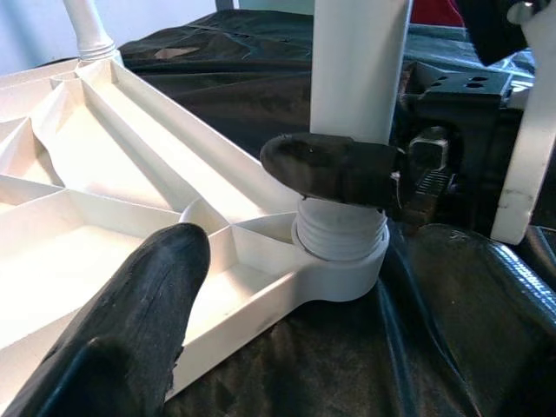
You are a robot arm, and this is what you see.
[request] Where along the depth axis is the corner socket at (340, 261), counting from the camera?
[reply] 18.2 cm
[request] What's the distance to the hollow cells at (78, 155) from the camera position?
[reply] 30.2 cm
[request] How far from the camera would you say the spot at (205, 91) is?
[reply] 41.1 cm
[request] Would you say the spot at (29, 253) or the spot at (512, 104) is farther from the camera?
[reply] the spot at (29, 253)
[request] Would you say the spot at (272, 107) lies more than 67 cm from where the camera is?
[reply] no
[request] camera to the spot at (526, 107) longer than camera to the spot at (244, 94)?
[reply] no
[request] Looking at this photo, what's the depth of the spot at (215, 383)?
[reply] 16.7 cm
